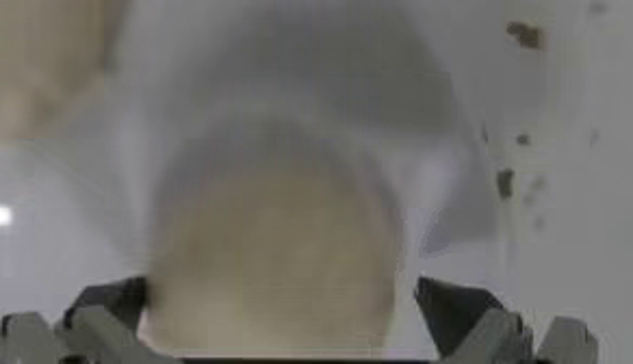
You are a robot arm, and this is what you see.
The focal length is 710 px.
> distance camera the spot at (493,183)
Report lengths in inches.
about 10 in
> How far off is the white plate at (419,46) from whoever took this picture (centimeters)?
about 23 cm
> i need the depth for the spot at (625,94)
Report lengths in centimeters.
about 28 cm
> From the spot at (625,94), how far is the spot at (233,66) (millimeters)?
about 153 mm
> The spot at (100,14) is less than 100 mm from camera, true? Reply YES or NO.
NO
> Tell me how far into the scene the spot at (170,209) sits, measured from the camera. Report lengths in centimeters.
about 24 cm
